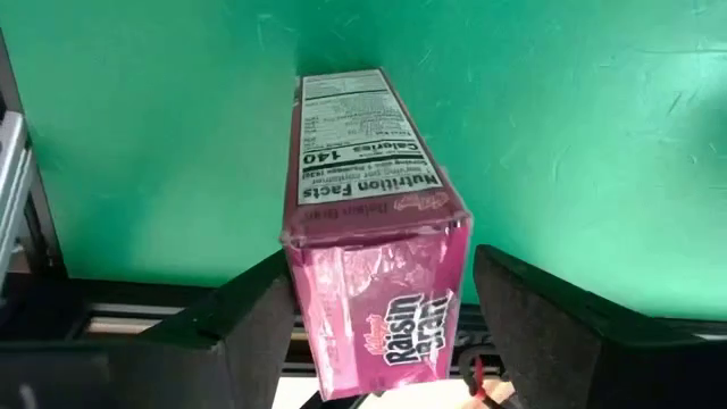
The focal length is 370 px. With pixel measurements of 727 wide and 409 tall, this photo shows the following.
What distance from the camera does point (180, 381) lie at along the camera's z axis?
0.05 m

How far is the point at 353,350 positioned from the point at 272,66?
136 mm

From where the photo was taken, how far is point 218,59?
17.2 centimetres

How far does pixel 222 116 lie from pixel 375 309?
138 mm

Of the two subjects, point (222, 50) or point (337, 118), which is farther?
point (222, 50)

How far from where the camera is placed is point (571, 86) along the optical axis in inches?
7.79

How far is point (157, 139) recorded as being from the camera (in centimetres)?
18.9

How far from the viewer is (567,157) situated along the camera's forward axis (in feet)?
0.73

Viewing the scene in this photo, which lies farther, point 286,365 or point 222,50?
point 286,365

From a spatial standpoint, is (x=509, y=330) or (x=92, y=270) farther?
(x=92, y=270)

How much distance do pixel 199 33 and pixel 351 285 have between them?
14.1 centimetres

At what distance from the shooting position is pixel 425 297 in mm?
94

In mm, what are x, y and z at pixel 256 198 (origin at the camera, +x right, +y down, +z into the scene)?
(-61, -3, 215)

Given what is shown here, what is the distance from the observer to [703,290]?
30.8 centimetres

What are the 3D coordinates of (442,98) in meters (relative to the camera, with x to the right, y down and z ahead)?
(0.043, -0.055, 0.194)

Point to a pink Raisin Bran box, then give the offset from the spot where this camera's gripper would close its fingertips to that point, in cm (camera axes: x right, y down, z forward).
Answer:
(369, 227), offset (-0.9, -1.3, -2.6)

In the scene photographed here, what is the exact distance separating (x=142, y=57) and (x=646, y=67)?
0.26 meters

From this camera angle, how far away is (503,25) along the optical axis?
178 millimetres
